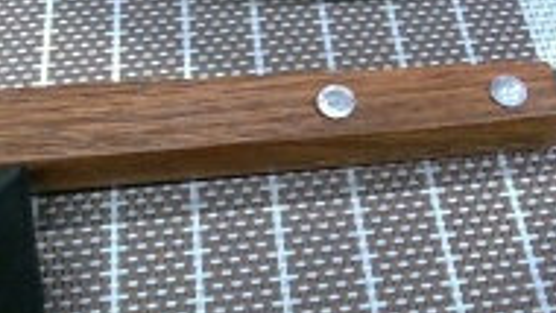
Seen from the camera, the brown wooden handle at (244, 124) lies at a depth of 9.6 cm.
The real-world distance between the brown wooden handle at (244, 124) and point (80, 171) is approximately 2.5 cm.
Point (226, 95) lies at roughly 9.8 cm from the camera.
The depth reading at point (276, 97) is 9.8 cm.
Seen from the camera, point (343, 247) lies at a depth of 9.8 cm.
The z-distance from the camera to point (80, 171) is 9.5 cm.
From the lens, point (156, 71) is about 11.4 cm away.
